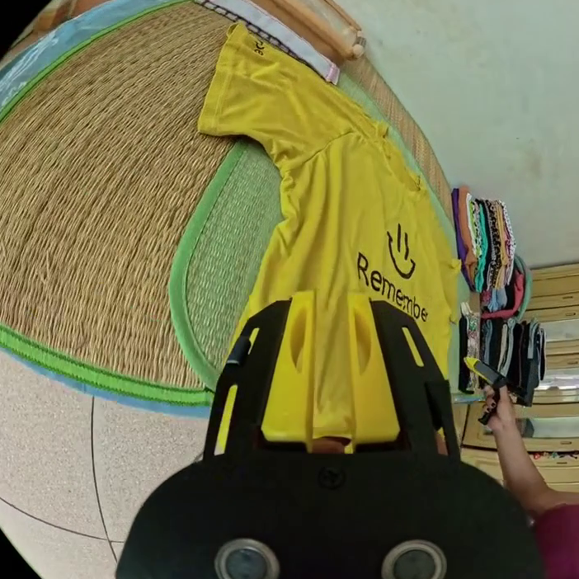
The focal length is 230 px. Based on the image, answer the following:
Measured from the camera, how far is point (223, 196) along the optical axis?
270 millimetres

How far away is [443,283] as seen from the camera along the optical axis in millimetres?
742

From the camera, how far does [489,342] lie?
1.22 metres

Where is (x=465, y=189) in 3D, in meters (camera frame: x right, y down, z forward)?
(1.044, -0.643, 1.067)

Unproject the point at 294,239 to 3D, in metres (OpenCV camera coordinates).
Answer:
(0.006, -0.072, 0.331)

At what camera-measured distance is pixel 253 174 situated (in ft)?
0.99

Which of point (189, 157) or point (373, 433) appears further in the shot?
point (189, 157)

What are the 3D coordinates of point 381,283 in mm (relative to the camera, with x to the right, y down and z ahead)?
(191, -14, 457)

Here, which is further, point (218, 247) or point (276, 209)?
point (276, 209)

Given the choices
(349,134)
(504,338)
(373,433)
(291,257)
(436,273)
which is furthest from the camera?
(504,338)

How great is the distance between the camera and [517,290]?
3.900ft

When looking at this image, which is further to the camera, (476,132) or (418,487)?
(476,132)

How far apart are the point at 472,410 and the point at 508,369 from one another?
739 mm

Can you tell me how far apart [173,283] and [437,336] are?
740 mm

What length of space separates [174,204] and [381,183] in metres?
0.49

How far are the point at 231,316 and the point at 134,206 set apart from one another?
0.519 feet

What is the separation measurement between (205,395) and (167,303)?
0.10 m

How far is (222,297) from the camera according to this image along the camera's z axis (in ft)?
0.83

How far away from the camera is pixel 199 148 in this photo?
25.6 cm

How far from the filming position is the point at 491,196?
105.8 cm

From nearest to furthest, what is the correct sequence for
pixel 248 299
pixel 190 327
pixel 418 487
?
1. pixel 418 487
2. pixel 190 327
3. pixel 248 299

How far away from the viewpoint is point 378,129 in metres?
0.56

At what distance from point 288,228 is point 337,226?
11.2 cm
